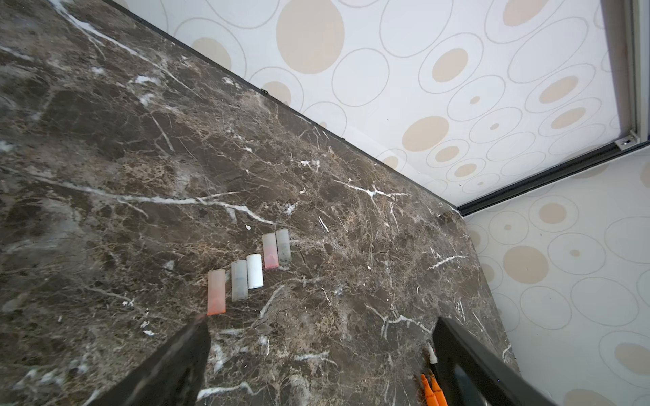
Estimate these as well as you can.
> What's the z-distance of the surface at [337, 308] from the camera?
29.9 cm
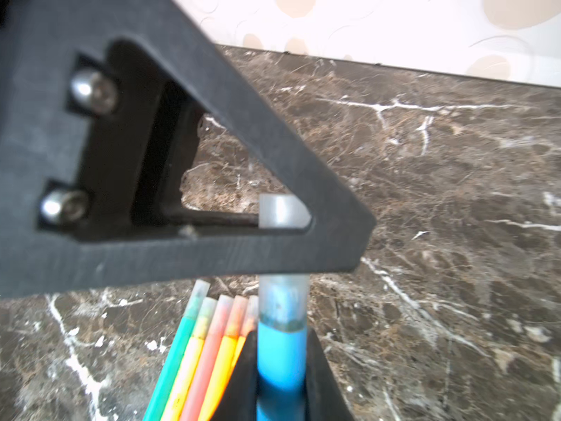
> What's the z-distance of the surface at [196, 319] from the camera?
23.5 cm
